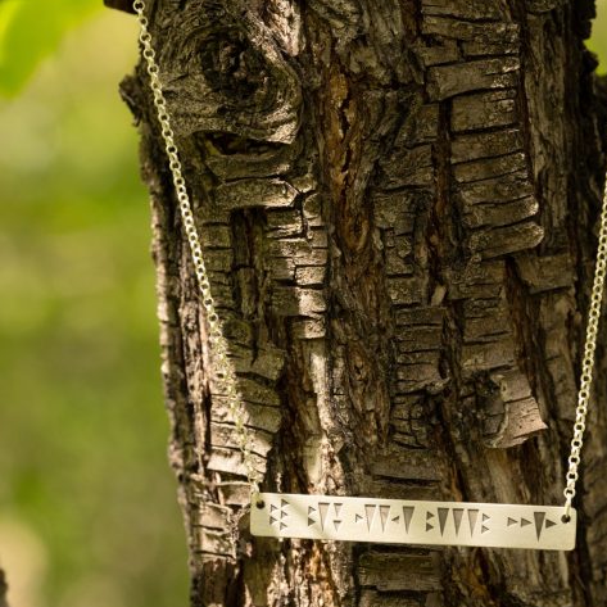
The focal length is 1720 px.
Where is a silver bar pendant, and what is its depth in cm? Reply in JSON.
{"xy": [411, 522], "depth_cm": 21.3}
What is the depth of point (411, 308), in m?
0.212
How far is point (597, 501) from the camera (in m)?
0.227
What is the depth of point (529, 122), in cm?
21.5
